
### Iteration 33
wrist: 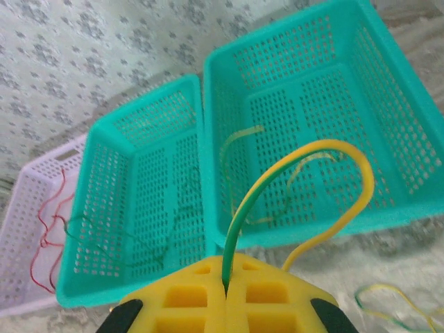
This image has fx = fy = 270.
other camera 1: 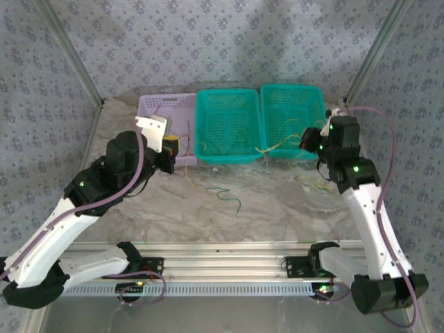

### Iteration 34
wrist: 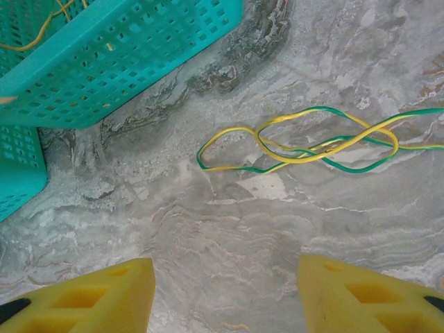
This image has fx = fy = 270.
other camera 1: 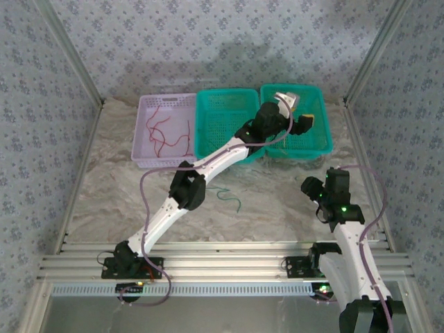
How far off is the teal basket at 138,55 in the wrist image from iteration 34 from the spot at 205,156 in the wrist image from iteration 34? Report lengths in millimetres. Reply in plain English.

91 mm or so.

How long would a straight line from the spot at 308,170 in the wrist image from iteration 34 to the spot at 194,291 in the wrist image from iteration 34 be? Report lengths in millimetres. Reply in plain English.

I get 122 mm.

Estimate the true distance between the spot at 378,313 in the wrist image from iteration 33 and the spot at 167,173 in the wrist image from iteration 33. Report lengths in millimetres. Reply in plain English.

approx 405 mm

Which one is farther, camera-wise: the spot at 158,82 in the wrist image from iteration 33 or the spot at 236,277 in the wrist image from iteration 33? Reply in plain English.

The spot at 158,82 in the wrist image from iteration 33, it's more distant.

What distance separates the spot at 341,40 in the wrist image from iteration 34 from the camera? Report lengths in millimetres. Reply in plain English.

196 mm, roughly.

